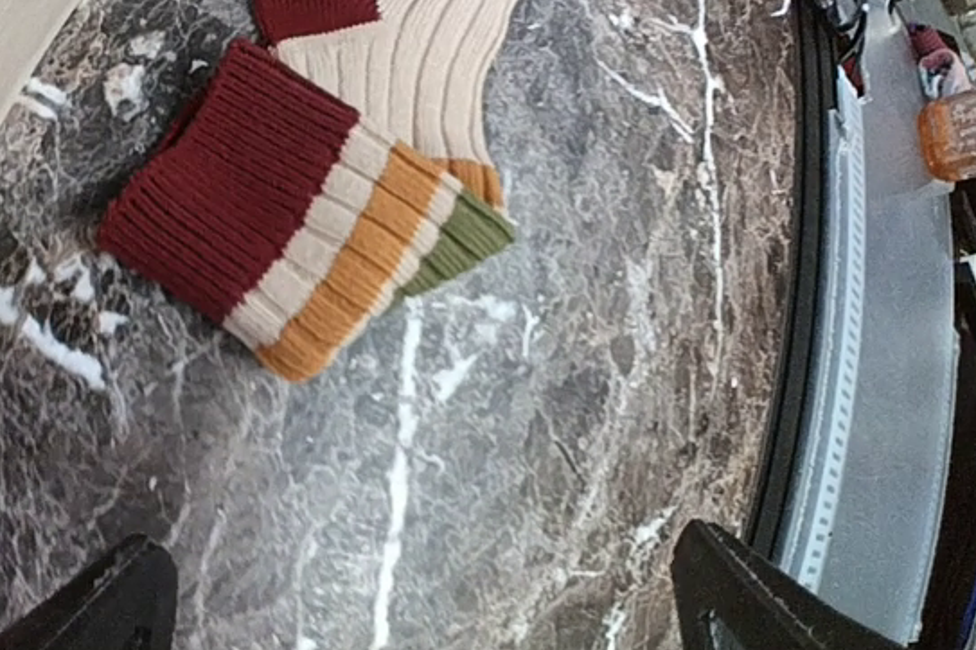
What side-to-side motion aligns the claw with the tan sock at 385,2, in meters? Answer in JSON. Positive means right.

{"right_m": -0.012}

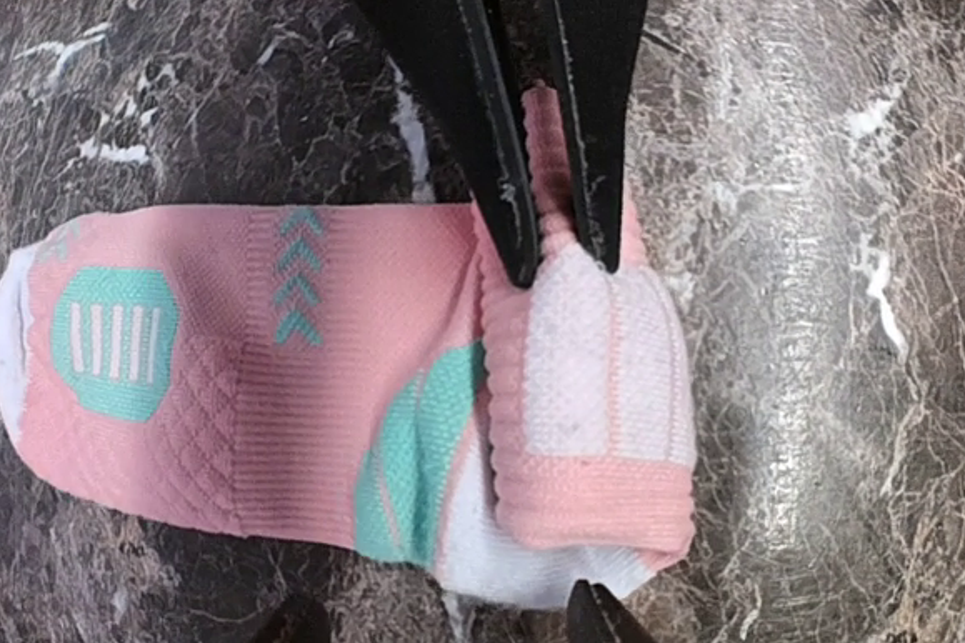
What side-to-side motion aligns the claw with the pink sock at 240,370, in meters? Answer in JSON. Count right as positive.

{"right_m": -0.061}

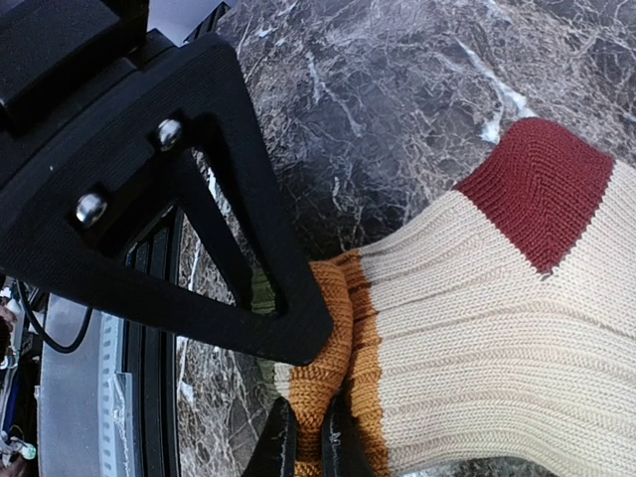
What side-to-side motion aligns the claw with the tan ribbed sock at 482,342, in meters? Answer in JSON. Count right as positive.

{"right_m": 0.040}

